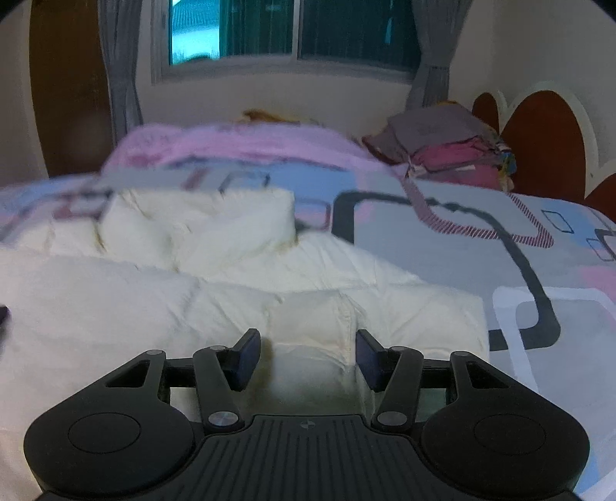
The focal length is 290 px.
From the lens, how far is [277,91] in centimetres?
140.9

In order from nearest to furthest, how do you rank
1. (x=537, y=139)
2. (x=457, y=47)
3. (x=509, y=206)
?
1. (x=509, y=206)
2. (x=537, y=139)
3. (x=457, y=47)

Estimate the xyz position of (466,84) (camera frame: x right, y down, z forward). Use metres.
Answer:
(0.970, -1.111, 1.301)

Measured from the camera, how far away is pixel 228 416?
5.8 cm

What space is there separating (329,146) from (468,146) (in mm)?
765

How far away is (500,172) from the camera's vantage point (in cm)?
100.6

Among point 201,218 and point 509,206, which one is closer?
point 201,218

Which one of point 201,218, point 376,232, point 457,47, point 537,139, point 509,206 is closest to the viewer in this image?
point 201,218

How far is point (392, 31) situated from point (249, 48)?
2.764ft

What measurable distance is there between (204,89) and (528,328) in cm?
177.6

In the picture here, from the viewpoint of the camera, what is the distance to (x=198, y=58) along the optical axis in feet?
4.17

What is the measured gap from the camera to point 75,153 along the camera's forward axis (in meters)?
1.42

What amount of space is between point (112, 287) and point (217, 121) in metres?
1.61

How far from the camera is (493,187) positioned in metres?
0.99

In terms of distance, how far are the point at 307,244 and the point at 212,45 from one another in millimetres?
1721

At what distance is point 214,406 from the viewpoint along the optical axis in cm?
6.1

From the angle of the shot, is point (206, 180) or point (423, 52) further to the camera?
point (423, 52)

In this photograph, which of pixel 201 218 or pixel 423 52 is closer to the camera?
pixel 201 218

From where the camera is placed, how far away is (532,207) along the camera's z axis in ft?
1.32

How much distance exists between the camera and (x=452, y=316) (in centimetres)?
16.6

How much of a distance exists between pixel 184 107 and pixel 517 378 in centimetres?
184.4

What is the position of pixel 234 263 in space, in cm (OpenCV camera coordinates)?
(-5.8, -0.2, 22.0)

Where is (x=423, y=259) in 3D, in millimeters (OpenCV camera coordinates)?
(117, -7, 276)
